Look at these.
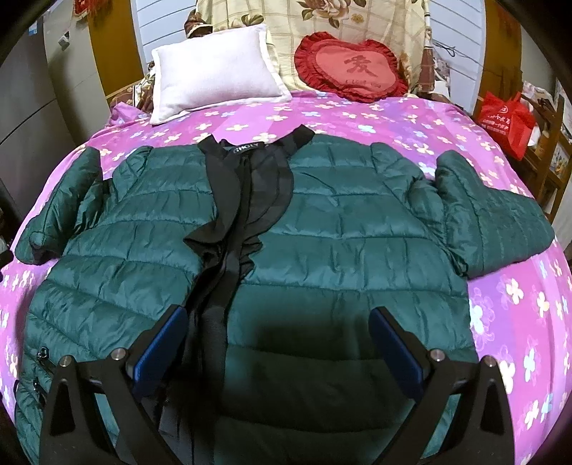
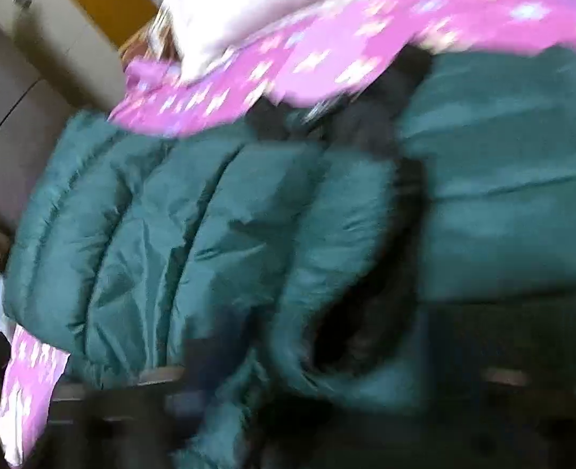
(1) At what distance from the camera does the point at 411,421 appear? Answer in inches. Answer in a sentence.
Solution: The point at 411,421 sits 4.1in from the camera.
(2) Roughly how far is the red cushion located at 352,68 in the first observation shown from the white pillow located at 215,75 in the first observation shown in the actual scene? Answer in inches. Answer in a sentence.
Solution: The actual distance between the red cushion located at 352,68 in the first observation shown and the white pillow located at 215,75 in the first observation shown is close to 19.2in.
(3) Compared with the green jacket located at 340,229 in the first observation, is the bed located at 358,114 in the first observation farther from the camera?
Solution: yes
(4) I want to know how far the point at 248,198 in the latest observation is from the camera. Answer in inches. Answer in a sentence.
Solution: Along the camera's viewing axis, the point at 248,198 in the latest observation is 5.5in out.
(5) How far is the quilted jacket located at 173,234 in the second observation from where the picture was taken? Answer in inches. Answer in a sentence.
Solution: The distance from the camera to the quilted jacket located at 173,234 in the second observation is 5.8in.
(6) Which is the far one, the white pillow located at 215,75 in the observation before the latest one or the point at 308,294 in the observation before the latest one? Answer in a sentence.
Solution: Between the white pillow located at 215,75 in the observation before the latest one and the point at 308,294 in the observation before the latest one, the one lying at greater depth is the white pillow located at 215,75 in the observation before the latest one.
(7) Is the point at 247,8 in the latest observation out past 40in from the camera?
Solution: no
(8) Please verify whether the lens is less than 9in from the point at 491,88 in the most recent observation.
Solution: yes
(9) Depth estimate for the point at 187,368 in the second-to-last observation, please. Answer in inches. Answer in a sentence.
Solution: Seen from the camera, the point at 187,368 in the second-to-last observation lies at a depth of 4.4in.
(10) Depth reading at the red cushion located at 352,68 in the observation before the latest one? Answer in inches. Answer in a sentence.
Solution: The red cushion located at 352,68 in the observation before the latest one is at a depth of 22.3in.
